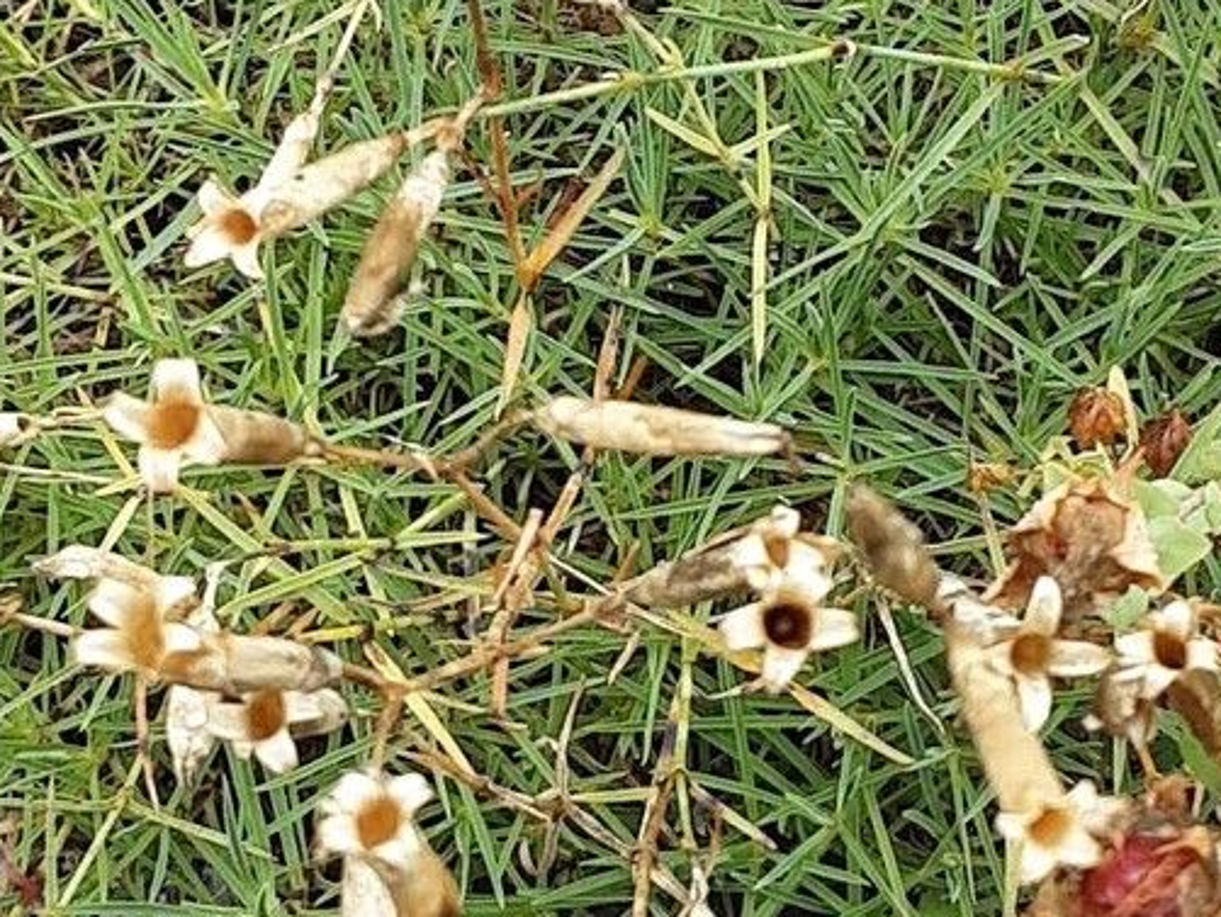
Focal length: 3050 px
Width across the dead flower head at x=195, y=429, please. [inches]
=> Close to 0.5 in.
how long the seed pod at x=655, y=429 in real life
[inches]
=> Approximately 1.0 in.
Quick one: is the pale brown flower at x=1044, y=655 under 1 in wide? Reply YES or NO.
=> YES.
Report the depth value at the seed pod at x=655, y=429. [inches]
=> About 11.8 in.
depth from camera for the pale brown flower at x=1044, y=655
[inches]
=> About 10.9 in.
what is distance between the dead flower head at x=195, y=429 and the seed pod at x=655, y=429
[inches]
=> Roughly 1.8 in in a straight line.
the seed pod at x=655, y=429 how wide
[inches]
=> Approximately 0.2 in.
